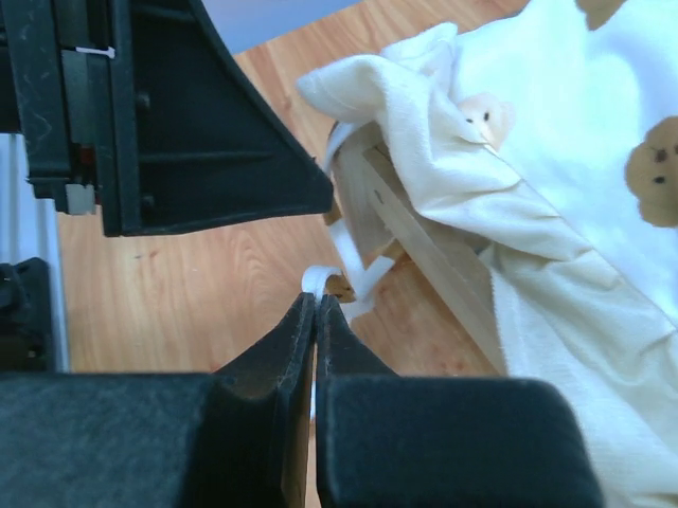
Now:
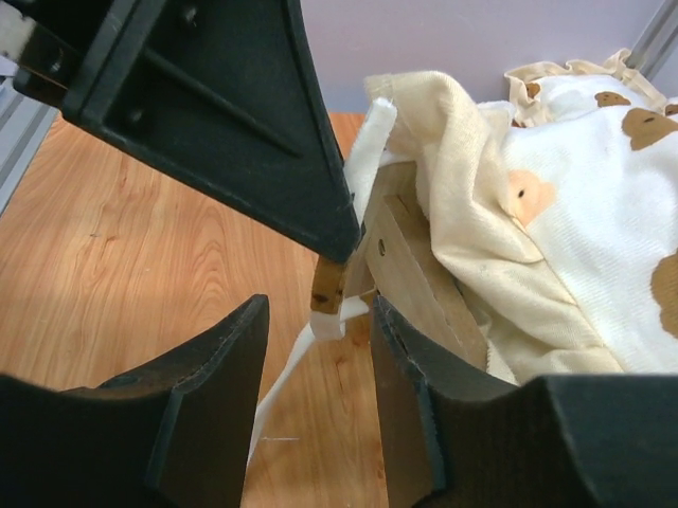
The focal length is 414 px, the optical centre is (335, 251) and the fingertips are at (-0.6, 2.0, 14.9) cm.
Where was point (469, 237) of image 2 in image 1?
[444, 189]
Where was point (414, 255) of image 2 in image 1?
[406, 207]
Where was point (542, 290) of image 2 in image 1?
[525, 212]
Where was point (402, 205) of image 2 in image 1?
[382, 156]
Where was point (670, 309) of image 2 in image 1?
[646, 199]
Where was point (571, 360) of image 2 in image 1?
[564, 270]
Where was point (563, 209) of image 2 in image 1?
[528, 125]
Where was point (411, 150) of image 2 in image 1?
[367, 117]
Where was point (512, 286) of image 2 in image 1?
[495, 218]
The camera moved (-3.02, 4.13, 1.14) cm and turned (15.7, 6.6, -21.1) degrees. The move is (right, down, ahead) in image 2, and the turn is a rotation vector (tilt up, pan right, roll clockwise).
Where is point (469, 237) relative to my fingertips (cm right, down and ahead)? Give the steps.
Same point in image 1: (444, 189)
Lens distortion: small
With the camera's turn undone = (444, 189) rotated by (-15.7, -6.6, 21.1) degrees = (390, 335)
Parallax in y = 335 - 237 = 98 px
Pixels from centre = 335 - 251 = 84 px
Depth = (focal length * move down - pixels from centre * move ahead) / parallax = (414 * 4.13 - 84 * 1.14) / 98 = (1709.82 - 95.76) / 98 = 1614.06 / 98 = 16.5 cm
Right of the camera = (x - centre x) * depth / focal length = (469 - 335) * 16.5 / 414 = 5.3 cm
Down from the camera = (y - centre y) * depth / focal length = (237 - 251) * 16.5 / 414 = -0.6 cm
From the fingertips = (right, down, depth) - fingertips = (5.3, -0.6, 16.5) - (-0.6, 2.0, 14.9) = (5.9, -2.6, 1.6) cm
Between the fingers? no
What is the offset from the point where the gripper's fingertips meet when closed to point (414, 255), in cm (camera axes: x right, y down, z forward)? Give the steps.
Same point in image 1: (406, 207)
Lens distortion: small
With the camera's turn undone = (406, 207) rotated by (-15.7, -6.6, 21.1) degrees = (349, 339)
Parallax in y = 339 - 255 = 84 px
Pixels from centre = 339 - 251 = 88 px
Depth = (focal length * move down - pixels from centre * move ahead) / parallax = (414 * 4.13 - 88 * 1.14) / 84 = (1709.82 - 100.32) / 84 = 1609.5 / 84 = 19.2 cm
Right of the camera = (x - centre x) * depth / focal length = (414 - 335) * 19.2 / 414 = 3.7 cm
Down from the camera = (y - centre y) * depth / focal length = (255 - 251) * 19.2 / 414 = 0.2 cm
From the fingertips = (right, down, depth) - fingertips = (3.7, 0.2, 19.2) - (-0.6, 2.0, 14.9) = (4.3, -1.8, 4.3) cm
Between the fingers? no
